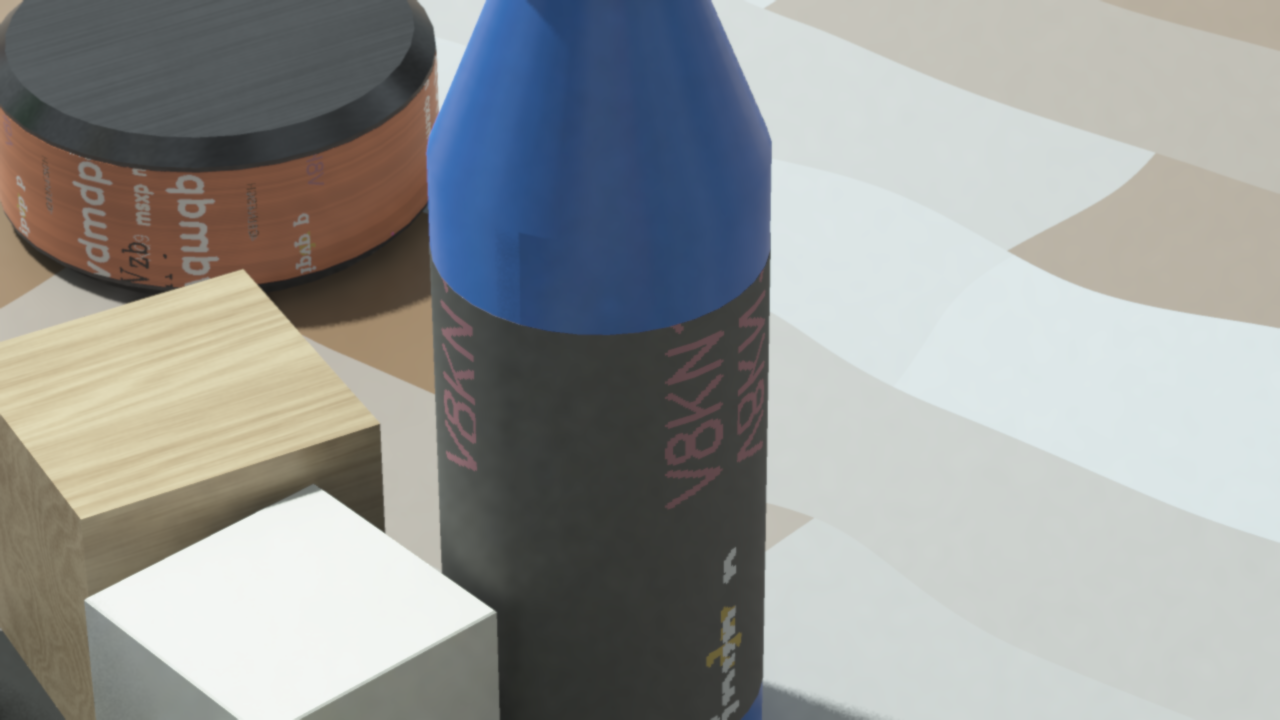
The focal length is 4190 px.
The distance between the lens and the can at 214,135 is seventy-six centimetres.
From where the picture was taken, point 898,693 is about sixty-eight centimetres away.
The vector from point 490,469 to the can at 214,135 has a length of sixteen centimetres.
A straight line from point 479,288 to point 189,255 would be eighteen centimetres long.
